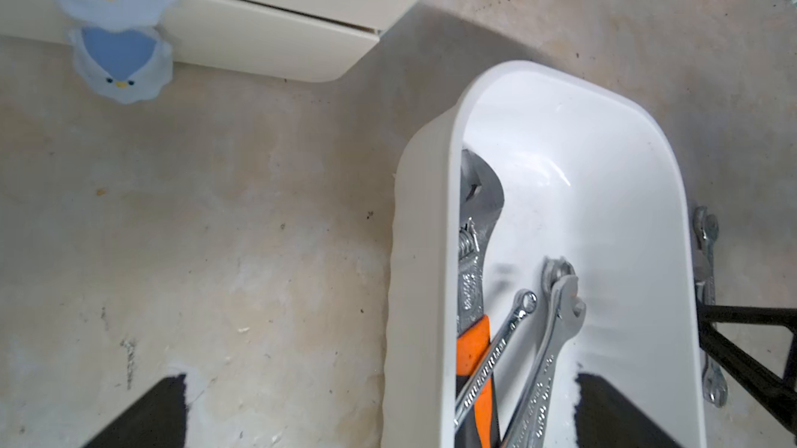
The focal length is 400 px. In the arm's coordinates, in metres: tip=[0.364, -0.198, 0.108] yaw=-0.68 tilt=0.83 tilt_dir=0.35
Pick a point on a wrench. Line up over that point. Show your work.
Wrench: at (565, 307)
Going straight down, the gripper lands at: (287, 336)
Offset right in the picture ≈ 0.162 m
Offset up in the picture ≈ 0.004 m
Picture right, in the arm's axes = (cos(yaw), sin(yaw)) = (cos(-0.68), sin(-0.68)) = (0.778, -0.629)
Picture up, in the arm's axes = (-sin(yaw), cos(yaw)) = (0.629, 0.778)
Move = offset right * picture right + offset up * picture up = 0.162 * (0.778, -0.629) + 0.004 * (0.629, 0.778) = (0.129, -0.099) m
Goal = tip + move = (0.364, -0.198) + (0.129, -0.099) = (0.493, -0.297) m
Length of the move = sqrt(0.129^2 + (-0.099)^2) = 0.163 m
Lined up before moving (within 0.02 m)? 0.163 >= 0.02, so no
